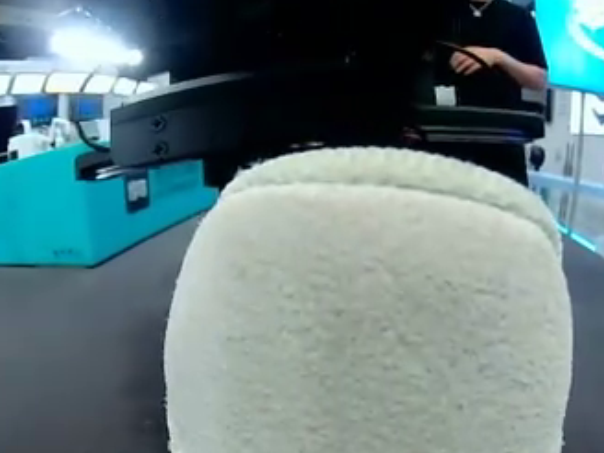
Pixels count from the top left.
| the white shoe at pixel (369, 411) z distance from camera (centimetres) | 4 |
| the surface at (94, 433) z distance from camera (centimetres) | 15 |
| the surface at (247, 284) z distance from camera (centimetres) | 5 |
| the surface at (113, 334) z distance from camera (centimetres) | 25 |
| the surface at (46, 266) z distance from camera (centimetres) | 42 |
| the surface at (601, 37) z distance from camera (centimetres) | 104 |
